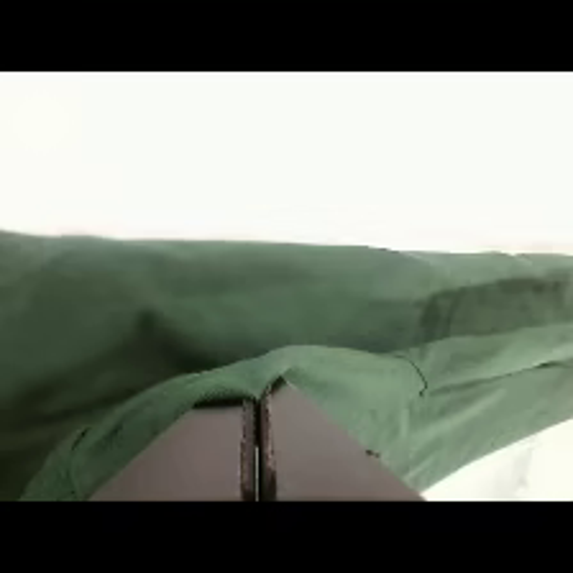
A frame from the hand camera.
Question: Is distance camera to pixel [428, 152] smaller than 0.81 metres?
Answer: yes

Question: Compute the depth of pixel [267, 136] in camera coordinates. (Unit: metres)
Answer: 0.248 metres

